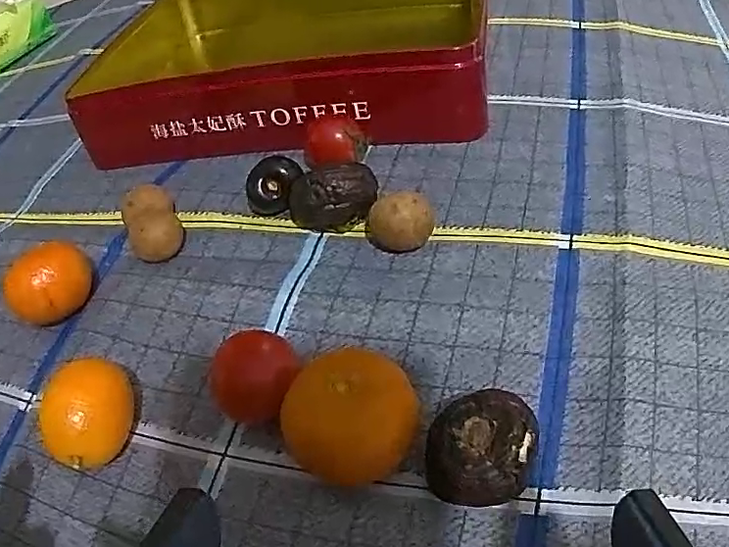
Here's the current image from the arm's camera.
The breadth of the dark round wrinkled fruit at (480, 447) is about 32 millimeters.
The dark round wrinkled fruit at (480, 447) appears at a camera distance of 167 millimeters.
